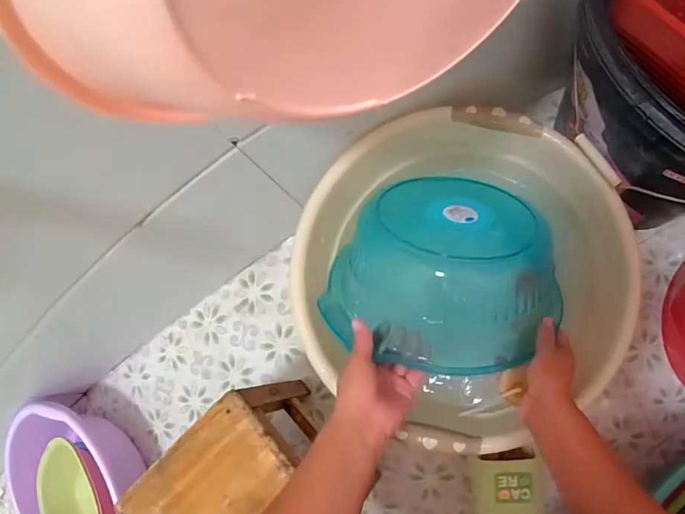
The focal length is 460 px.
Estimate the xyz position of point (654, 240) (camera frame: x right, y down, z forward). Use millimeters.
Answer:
(508, -46, 634)

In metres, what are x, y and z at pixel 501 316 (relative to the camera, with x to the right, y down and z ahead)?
(0.198, 0.073, 0.548)

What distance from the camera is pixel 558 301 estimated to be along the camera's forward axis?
0.523m

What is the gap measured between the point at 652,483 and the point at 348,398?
0.551 metres

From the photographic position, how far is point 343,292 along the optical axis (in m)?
0.537

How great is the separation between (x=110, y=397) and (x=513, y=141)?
0.859 meters

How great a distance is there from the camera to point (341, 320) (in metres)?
0.523

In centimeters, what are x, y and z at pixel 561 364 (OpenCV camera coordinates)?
(22.3, 10.7, 42.3)

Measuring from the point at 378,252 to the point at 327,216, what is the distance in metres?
0.108

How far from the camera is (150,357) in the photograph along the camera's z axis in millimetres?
809

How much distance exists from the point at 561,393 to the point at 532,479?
0.235m

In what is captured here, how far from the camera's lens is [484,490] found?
563 millimetres

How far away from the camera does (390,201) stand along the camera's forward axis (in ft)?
1.701

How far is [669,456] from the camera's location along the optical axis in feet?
1.774

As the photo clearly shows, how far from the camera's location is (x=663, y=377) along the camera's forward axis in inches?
23.07

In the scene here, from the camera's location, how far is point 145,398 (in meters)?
0.800
